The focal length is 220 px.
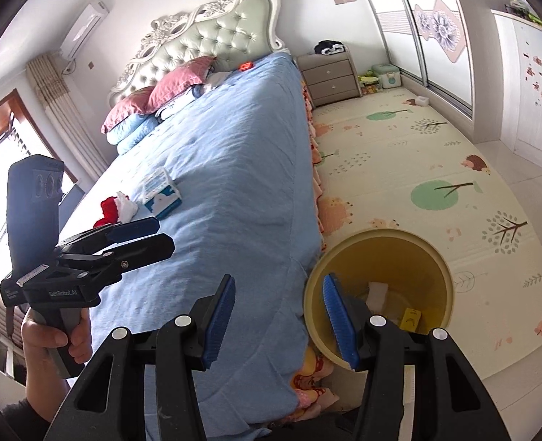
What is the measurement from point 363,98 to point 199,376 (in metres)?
1.868

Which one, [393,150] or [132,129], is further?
[132,129]

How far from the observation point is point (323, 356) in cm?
36.3

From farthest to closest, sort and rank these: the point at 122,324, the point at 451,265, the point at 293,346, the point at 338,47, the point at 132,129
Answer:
1. the point at 132,129
2. the point at 338,47
3. the point at 451,265
4. the point at 293,346
5. the point at 122,324

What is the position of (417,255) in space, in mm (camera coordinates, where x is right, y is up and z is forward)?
(299, -71, 379)

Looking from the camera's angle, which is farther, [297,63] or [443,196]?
[297,63]

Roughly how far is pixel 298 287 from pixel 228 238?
0.189m

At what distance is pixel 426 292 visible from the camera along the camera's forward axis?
39.5 centimetres

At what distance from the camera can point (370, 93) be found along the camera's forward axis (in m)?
1.468

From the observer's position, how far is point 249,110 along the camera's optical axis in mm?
516

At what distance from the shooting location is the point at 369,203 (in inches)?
31.60

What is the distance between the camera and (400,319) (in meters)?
0.473

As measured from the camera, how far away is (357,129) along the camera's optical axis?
1.173 metres

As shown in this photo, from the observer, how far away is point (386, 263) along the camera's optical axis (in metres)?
0.467

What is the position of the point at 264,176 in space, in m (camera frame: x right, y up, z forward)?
(-0.012, 0.077, 0.386)

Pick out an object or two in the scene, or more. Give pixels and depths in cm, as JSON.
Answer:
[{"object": "bin", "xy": [404, 255], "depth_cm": 41.3}]

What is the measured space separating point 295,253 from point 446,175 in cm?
79.8

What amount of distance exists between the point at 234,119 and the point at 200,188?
27.8 cm
